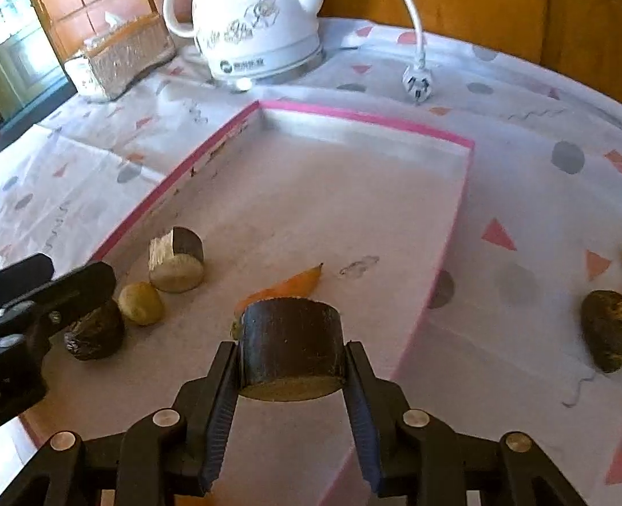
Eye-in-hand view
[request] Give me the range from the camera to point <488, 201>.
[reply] 22.0 centimeters.
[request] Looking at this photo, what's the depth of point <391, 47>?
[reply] 37.0 centimeters.
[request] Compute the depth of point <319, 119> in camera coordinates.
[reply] 26.6 centimeters.
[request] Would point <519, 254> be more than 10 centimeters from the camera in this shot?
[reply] Yes.
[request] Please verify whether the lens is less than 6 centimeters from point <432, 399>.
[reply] No.
